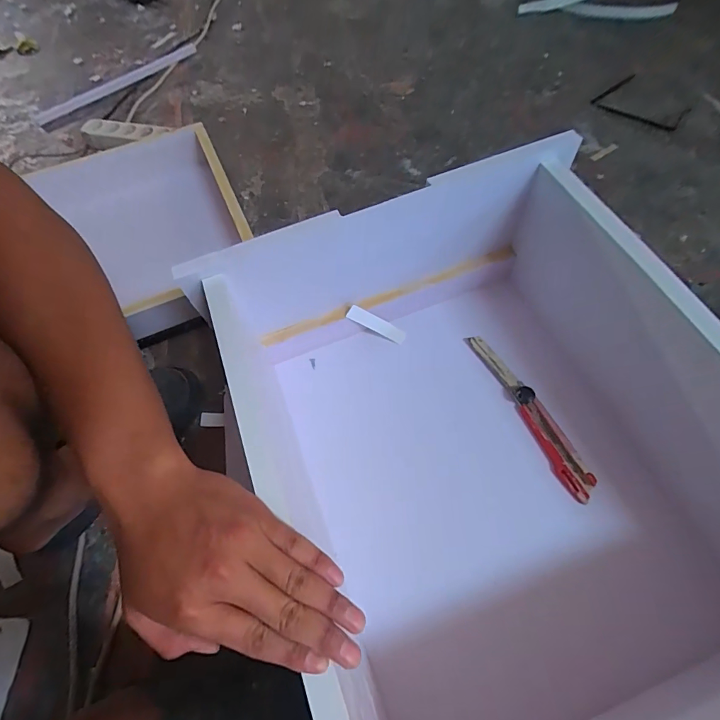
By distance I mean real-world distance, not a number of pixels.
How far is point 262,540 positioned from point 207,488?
0.054 meters

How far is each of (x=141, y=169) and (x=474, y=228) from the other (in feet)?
2.159

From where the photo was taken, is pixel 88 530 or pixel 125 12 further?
pixel 125 12

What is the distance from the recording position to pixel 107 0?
1.475 meters

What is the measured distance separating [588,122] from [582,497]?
0.762 m

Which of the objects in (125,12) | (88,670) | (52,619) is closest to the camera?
(88,670)

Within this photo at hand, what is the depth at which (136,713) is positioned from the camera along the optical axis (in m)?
0.328

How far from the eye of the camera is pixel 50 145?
993 mm

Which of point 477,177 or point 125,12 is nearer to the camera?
point 477,177

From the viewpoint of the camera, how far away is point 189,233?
29.16 inches

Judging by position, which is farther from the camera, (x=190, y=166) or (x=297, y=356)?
(x=190, y=166)

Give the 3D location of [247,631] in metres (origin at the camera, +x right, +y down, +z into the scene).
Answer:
(-0.069, 0.167, 0.245)

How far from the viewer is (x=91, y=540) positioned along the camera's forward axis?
49.4cm

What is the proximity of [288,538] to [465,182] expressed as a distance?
1.288 ft

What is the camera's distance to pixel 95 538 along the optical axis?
0.495m

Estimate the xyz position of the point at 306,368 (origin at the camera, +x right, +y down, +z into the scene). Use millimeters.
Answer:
(-75, 12, 559)

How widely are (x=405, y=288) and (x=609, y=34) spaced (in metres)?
1.092

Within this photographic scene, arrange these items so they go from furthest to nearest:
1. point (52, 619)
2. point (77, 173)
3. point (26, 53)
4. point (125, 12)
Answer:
point (125, 12), point (26, 53), point (77, 173), point (52, 619)

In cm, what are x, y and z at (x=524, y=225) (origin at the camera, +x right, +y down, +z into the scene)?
(21.0, -17.1, 50.8)

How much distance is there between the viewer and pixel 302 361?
1.834 ft

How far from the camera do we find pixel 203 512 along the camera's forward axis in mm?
264

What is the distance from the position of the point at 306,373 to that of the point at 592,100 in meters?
0.834

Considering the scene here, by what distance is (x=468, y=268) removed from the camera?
546mm
